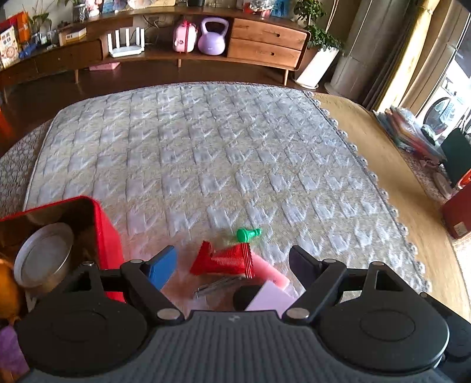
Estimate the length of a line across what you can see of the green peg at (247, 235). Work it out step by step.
True size ≈ 2.4 cm
Endpoints: (235, 235), (258, 236)
Size in pixels = √((258 − 235)² + (236 − 235)²) = 23 px
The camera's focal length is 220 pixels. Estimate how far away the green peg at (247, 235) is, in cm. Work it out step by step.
Distance from the camera = focal length × true size / size in pixels = 220 × 2.4 / 23 = 23.0 cm
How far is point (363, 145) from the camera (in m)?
0.37
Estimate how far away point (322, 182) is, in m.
0.29
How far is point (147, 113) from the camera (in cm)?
30.5
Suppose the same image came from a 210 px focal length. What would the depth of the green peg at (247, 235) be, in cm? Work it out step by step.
Distance from the camera = focal length × true size / size in pixels = 210 × 2.4 / 23 = 21.9 cm
